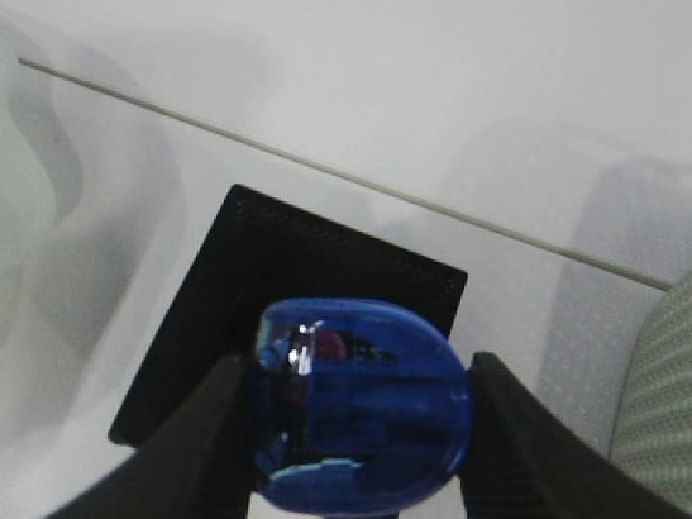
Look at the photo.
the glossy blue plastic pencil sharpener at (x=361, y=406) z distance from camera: 10.9 centimetres.
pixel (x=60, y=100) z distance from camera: 29.7 centimetres.
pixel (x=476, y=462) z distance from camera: 10.4 centimetres.
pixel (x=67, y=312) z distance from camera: 26.4 centimetres.
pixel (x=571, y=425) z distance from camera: 27.3 centimetres.
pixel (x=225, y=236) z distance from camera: 17.2 centimetres.
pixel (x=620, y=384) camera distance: 28.2 centimetres.
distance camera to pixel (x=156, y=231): 28.1 centimetres.
